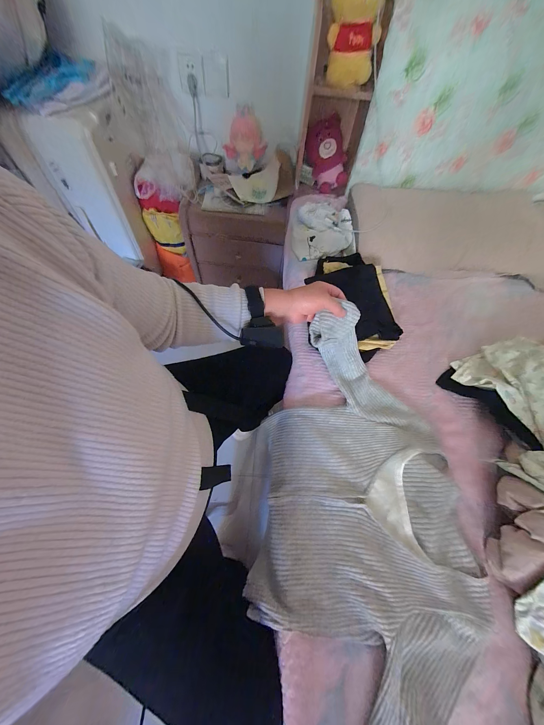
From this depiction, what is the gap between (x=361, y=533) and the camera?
0.435 m

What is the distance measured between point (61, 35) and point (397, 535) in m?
1.700

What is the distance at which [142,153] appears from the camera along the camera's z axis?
80.2 centimetres

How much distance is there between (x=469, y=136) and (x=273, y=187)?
671 millimetres

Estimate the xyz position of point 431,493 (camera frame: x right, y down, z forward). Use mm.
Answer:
(318, 260, 465)

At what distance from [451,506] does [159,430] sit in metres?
0.579

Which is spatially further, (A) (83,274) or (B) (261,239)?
(B) (261,239)

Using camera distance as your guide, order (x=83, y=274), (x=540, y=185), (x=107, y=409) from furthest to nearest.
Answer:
(x=540, y=185) → (x=107, y=409) → (x=83, y=274)

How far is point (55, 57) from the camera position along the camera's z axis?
0.682 metres

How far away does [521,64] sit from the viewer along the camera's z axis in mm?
800

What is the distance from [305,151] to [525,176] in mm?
805

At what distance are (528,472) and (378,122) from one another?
105.7 cm

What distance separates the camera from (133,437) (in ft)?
0.867

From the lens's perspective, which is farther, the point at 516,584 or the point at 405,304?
the point at 405,304

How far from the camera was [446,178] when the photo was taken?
2.837 ft

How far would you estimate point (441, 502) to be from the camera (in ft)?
1.498

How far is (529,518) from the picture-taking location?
15.48 inches

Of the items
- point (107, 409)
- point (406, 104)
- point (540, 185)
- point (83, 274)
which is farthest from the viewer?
point (540, 185)

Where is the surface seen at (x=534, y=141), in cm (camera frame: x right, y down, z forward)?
(87.0, -73.4, 77.7)

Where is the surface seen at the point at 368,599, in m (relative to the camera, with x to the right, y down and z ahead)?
(0.157, 0.386, 0.382)

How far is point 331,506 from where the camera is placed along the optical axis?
455 mm

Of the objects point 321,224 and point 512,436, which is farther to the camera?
point 321,224

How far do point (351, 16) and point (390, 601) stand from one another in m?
1.504
